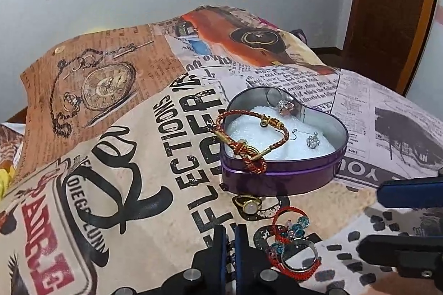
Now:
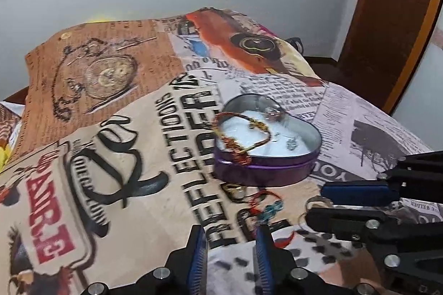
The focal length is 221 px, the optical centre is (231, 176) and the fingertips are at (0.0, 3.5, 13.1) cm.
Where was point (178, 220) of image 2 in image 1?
[184, 250]
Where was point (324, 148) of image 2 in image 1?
[349, 142]
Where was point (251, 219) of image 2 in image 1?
[273, 238]
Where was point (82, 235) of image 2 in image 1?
[80, 265]
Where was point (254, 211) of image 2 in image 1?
[276, 228]
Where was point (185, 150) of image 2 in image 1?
[189, 159]
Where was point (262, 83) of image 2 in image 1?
[270, 75]
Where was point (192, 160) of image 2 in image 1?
[197, 171]
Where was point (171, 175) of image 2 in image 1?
[174, 192]
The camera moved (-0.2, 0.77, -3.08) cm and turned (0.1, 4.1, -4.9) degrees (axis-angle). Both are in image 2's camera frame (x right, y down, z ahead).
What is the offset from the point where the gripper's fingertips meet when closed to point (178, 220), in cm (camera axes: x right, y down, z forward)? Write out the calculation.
In image 1: (184, 250)
Lens distortion: small
Without the rotation = (184, 250) rotated by (-0.1, -4.1, 4.9) degrees = (161, 247)
Parallax in y = 247 − 220 = 27 px
Pixels from centre = 247 − 176 = 71 px
Depth = (focal length × move down − pixels from centre × move ahead) ÷ parallax = (221 × 0.77 − 71 × (-3.08)) ÷ 27 = (170.17 − (-218.68)) ÷ 27 = 388.85 ÷ 27 = 14.4 cm
Right of the camera ≈ -3.6 cm
Down from the camera ≈ 3.0 cm
Offset = (right, down, depth) − fingertips = (-3.6, 3.0, 14.4) − (0.0, 3.5, 13.1) = (-3.6, -0.5, 1.3) cm
Between the fingers? maybe
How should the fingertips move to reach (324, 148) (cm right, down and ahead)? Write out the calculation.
In image 1: (349, 142)
Lens distortion: too large to triangulate
Depth ≈ 22.5 cm
Right of the camera ≈ 10.2 cm
Down from the camera ≈ -3.0 cm
Offset = (right, down, depth) − fingertips = (10.2, -3.0, 22.5) − (0.0, 3.5, 13.1) = (10.2, -6.5, 9.4) cm
Between the fingers? no
